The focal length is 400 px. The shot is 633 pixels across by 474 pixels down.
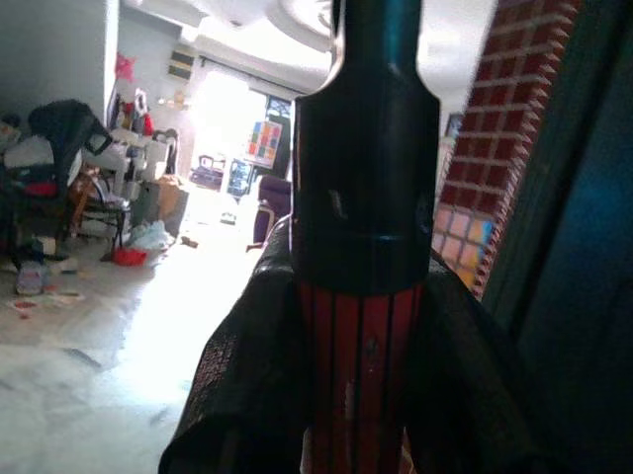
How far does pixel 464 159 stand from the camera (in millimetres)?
739

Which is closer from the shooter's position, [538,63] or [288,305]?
[288,305]

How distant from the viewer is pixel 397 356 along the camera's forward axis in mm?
67

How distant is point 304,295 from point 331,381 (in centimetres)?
1.6

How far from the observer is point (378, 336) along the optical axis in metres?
0.064

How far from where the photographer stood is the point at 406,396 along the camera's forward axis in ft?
0.229

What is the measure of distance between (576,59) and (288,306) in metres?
0.772

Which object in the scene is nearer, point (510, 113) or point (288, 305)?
point (288, 305)

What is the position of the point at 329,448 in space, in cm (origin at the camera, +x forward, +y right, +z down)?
(7.3, 0.2, 3.9)

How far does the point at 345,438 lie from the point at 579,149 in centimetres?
74.6

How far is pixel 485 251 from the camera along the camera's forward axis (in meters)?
0.686

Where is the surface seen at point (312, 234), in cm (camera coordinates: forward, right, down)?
(6.3, -0.1, 0.0)

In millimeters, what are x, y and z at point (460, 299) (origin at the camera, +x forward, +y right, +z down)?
(66, 23, 11)

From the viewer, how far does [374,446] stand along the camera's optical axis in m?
0.071

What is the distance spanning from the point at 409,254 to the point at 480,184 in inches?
27.61

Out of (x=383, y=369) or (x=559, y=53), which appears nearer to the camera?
(x=383, y=369)

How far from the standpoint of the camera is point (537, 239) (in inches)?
26.90

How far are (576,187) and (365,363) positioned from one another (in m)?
0.740

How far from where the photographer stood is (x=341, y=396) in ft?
0.224

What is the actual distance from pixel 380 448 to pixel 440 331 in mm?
26

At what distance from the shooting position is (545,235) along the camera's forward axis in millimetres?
682
